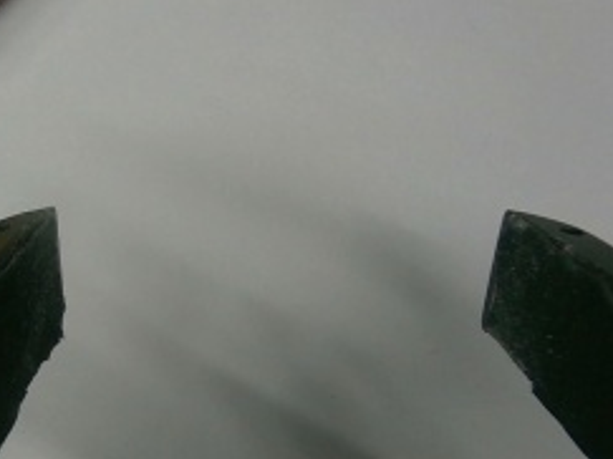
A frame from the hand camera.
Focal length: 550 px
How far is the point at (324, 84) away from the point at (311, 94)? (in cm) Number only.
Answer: 0.6
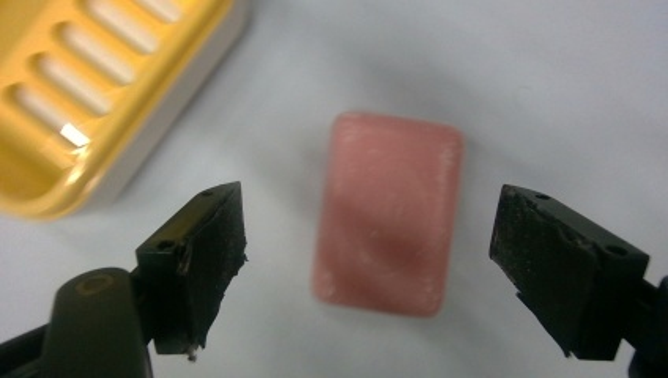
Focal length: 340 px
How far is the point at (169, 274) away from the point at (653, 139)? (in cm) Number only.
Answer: 20.7
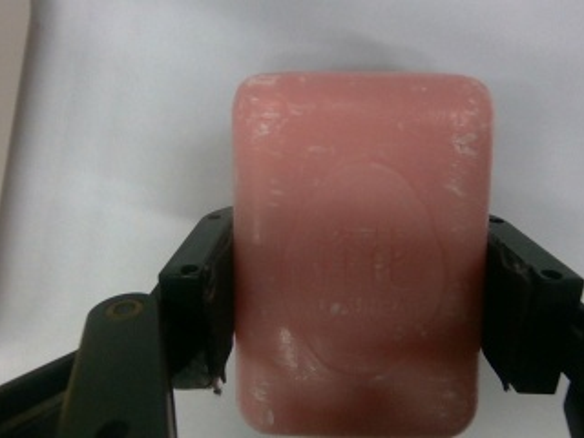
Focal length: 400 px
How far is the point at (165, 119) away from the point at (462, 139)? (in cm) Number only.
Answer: 8.7
